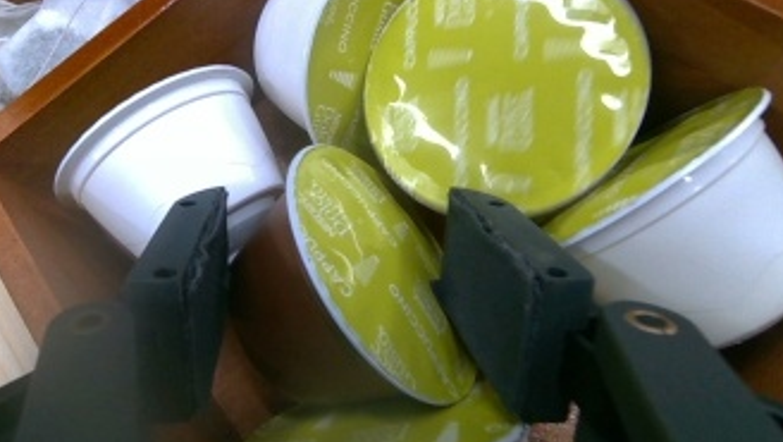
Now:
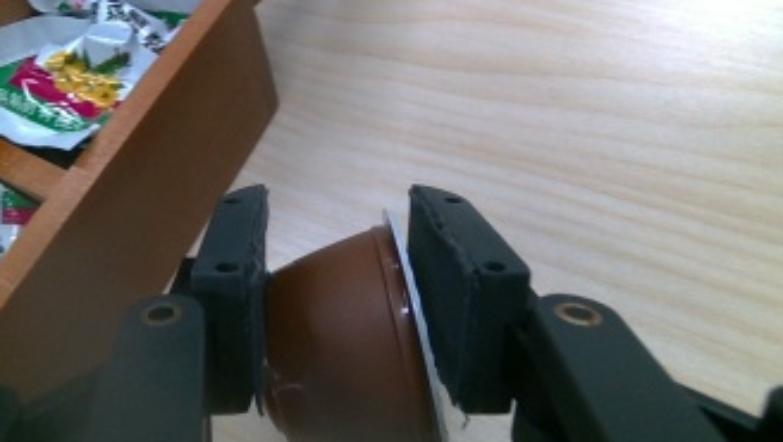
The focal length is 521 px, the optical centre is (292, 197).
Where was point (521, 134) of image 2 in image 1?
out of view
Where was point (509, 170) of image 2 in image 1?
out of view
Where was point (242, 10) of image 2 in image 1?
out of view
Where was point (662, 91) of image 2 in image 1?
out of view
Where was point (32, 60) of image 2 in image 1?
out of view
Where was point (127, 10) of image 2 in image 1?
out of view
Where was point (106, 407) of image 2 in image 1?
on the gripper
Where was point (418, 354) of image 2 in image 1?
on the gripper
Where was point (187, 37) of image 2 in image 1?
out of view
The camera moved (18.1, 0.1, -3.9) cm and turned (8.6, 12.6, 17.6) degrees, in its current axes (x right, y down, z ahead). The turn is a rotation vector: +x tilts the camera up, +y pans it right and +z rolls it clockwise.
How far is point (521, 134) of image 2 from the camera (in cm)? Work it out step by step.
Same point in image 1: out of view, so can't triangulate
Depth by eye ≈ 15.5 cm
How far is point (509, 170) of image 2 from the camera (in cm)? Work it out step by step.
Same point in image 1: out of view, so can't triangulate
Depth by eye ≈ 15.0 cm
